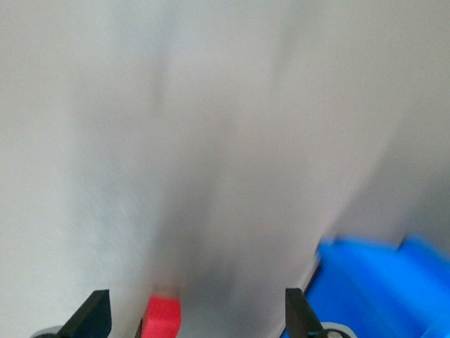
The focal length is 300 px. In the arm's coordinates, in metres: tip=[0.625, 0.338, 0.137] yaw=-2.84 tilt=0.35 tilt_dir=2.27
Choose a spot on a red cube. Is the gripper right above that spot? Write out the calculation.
Red cube: at (160, 319)
Where the gripper would land: (184, 185)
Offset right in the image ≈ -0.036 m
Offset up in the image ≈ -0.149 m
Image right, in the arm's axes = (cos(yaw), sin(yaw)) = (cos(-2.84), sin(-2.84)) = (-0.955, -0.297)
Image up, in the arm's axes = (-sin(yaw), cos(yaw)) = (0.297, -0.955)
Move = offset right × image right + offset up × image up = -0.036 × (-0.955, -0.297) + (-0.149) × (0.297, -0.955) = (-0.010, 0.153) m
Target = tip + move = (0.625, 0.338) + (-0.010, 0.153) = (0.615, 0.491) m
Length of the move = √((-0.010)² + 0.153²) = 0.153 m
Lined up (within 0.02 m)? 0.153 ≥ 0.02, so no
